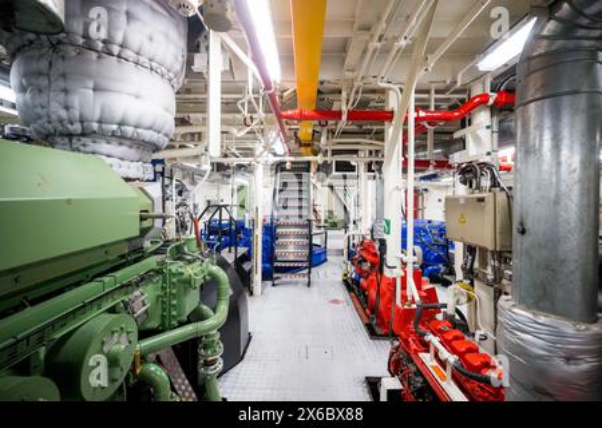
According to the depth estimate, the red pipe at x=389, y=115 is 3.51 meters from the camera.
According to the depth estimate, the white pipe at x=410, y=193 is 2.78 meters from the camera.
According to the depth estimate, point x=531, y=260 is 1.55 meters from the camera.
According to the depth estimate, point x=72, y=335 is 1.37 meters from the camera.
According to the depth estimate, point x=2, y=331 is 1.20 meters from the camera.
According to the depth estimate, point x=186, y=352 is 2.60 meters from the camera.
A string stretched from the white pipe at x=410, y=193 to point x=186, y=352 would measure 2.36 meters.
